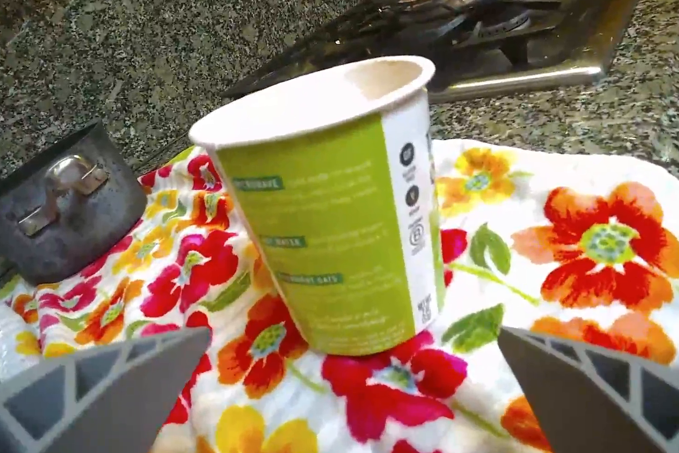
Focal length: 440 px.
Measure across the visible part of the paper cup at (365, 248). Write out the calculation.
Real size ≈ 11.7 cm
Edges: (302, 76), (400, 342)
Size in pixels = √((400 − 302)² + (342 − 76)²) = 283 px
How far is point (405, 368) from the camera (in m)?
0.161
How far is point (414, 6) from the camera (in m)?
0.475
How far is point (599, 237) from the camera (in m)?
0.175
